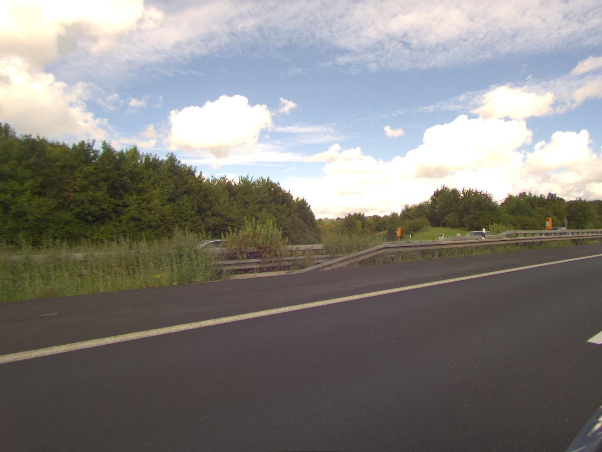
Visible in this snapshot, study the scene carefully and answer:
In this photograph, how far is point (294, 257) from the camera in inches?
550

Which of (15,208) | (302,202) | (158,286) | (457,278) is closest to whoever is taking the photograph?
(158,286)

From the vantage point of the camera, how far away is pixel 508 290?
8.18m

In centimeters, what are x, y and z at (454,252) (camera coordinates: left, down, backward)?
(-750, 126, -1807)

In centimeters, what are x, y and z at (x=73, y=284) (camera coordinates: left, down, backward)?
(531, 131, -892)

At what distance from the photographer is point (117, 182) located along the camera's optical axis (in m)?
41.3

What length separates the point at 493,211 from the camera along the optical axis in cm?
6863

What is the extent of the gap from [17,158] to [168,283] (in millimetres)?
36481

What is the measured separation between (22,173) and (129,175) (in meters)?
9.98

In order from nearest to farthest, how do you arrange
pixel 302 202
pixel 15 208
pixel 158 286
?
1. pixel 158 286
2. pixel 15 208
3. pixel 302 202

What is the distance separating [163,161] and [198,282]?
141 ft

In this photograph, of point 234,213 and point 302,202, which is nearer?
point 234,213

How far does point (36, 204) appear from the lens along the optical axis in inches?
1388

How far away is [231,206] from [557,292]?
151 ft

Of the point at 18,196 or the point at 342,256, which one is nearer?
the point at 342,256

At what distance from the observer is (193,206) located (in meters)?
48.2

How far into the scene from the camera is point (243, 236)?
1280 centimetres

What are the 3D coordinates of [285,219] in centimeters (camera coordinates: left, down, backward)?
(252, -105, -6165)

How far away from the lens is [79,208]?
123 ft

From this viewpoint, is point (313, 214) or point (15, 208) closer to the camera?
point (15, 208)

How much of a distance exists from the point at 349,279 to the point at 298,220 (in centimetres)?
6060

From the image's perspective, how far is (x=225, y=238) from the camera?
13427 millimetres

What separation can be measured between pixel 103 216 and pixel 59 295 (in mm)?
36534
